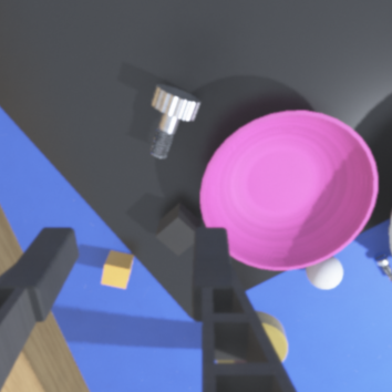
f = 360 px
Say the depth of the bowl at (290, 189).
From where the picture was taken, the bowl at (290, 189) is about 13.7 inches away.
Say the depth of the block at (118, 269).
From where the picture was taken, the block at (118, 269) is about 14.5 inches away.
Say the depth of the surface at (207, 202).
From where the picture was taken, the surface at (207, 202) is about 12.8 inches away.
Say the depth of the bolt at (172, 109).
From where the picture was taken, the bolt at (172, 109) is about 11.2 inches away.
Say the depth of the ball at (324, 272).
From where the picture was taken, the ball at (324, 272) is about 13.9 inches away.
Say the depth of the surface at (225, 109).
From where the picture was taken, the surface at (225, 109) is about 12.7 inches away.
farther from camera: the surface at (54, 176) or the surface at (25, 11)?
Between the surface at (54, 176) and the surface at (25, 11), the more distant from the lens is the surface at (54, 176).
